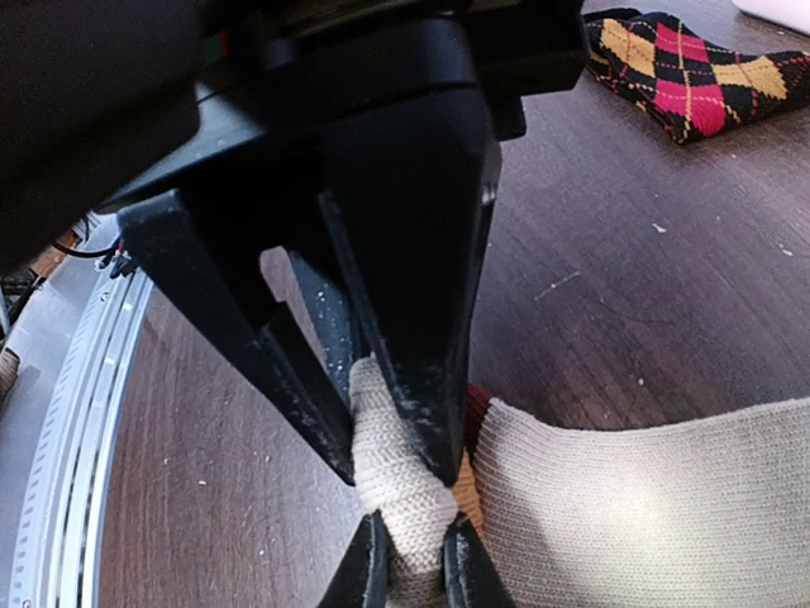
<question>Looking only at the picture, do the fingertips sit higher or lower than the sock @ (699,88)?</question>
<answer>lower</answer>
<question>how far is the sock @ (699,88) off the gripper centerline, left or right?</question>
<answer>5.1 inches right</answer>
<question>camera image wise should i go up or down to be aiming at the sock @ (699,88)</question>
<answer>up</answer>
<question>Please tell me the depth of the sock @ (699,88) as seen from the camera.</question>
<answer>~5.8 inches</answer>
